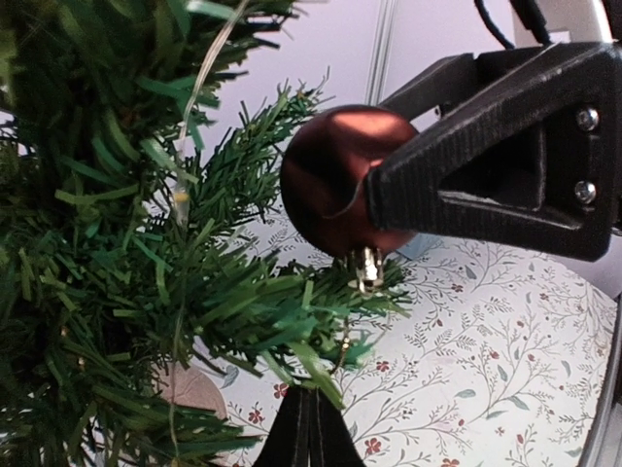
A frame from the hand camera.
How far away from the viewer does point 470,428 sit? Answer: 25.1 centimeters or so.
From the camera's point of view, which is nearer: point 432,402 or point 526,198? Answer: Point 526,198 is nearer.
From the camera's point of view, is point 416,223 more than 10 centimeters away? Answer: Nope
